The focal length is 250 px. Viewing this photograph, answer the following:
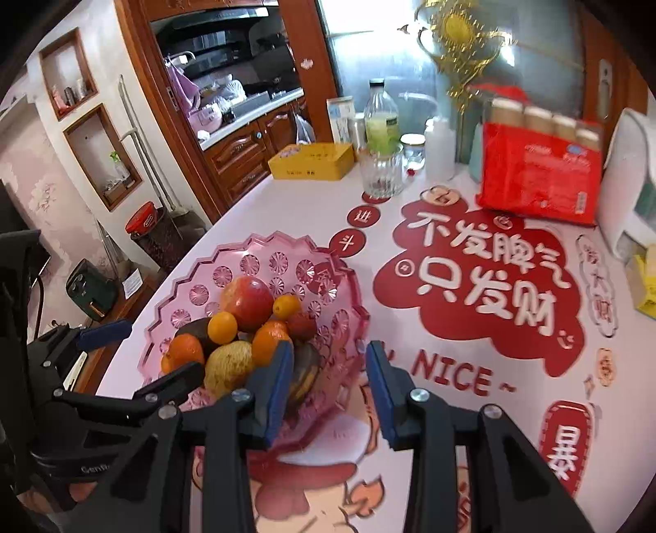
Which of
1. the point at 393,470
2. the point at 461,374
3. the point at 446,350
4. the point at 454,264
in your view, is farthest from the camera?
the point at 454,264

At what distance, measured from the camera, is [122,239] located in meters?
1.101

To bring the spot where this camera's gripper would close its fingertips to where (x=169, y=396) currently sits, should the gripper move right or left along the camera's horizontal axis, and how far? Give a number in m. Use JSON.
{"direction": "left", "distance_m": 0.085}

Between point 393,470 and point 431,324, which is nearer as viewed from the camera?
point 393,470

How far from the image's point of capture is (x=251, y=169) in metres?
1.383

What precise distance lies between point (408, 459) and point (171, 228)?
1.420m

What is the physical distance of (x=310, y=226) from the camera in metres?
0.422

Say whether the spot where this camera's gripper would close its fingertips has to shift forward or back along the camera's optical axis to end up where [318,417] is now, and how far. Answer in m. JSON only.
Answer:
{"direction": "forward", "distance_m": 0.044}

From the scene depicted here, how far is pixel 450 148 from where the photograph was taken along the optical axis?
0.391 meters

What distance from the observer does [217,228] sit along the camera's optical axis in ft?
1.589

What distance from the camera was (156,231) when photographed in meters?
1.052

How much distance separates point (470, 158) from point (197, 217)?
137.3cm

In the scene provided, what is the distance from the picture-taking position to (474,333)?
9.94 inches

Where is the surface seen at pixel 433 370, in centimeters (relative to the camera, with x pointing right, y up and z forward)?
(11.1, -9.4, 24.0)

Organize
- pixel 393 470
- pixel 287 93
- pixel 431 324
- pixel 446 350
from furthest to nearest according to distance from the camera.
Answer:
pixel 287 93
pixel 431 324
pixel 446 350
pixel 393 470

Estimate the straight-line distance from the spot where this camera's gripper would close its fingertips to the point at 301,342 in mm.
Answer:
130

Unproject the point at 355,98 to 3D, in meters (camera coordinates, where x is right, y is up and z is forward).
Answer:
(0.065, 0.455, 0.498)

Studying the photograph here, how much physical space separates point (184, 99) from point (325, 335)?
1242 mm

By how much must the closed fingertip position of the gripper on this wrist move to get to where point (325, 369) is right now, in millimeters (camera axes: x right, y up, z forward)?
(-5, -46, 99)

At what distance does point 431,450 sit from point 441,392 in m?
0.203

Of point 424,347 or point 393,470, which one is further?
point 424,347

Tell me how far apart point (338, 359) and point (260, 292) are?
0.117 m

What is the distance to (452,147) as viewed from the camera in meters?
0.389

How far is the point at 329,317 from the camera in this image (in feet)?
0.870

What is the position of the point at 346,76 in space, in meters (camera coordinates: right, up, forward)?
(0.042, 0.507, 0.462)

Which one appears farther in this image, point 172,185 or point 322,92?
point 172,185

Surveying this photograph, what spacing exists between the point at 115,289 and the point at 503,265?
5.435 ft
